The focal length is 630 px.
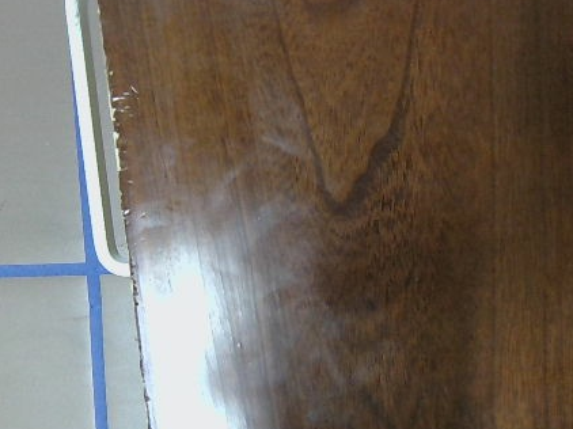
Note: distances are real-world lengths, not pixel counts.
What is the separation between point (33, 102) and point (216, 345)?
0.32 meters

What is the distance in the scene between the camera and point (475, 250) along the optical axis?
0.28 meters

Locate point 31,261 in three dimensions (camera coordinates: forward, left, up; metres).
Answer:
(0.520, 0.204, -0.038)

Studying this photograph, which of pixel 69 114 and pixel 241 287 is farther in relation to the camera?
pixel 69 114

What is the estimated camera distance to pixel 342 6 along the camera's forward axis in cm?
28.3

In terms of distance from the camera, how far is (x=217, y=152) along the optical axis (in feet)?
0.95

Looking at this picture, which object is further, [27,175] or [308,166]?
[27,175]

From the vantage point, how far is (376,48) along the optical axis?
0.28 m

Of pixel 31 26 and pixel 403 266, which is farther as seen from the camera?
pixel 31 26

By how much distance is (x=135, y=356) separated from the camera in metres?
0.52

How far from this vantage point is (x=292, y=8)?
28.5 cm

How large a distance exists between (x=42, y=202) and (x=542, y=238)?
15.38 inches

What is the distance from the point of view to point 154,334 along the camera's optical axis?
0.29 meters

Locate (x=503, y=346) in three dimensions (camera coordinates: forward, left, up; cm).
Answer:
(28.5, -10.1, -6.2)

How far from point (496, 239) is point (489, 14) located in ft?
0.33

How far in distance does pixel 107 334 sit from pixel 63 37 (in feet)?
0.78

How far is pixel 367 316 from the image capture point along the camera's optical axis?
0.947ft

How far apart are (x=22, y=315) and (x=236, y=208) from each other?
312 millimetres

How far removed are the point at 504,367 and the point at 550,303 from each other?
37 millimetres

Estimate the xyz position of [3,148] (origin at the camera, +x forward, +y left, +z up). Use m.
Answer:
(0.519, 0.224, 0.051)

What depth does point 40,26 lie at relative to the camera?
514 millimetres
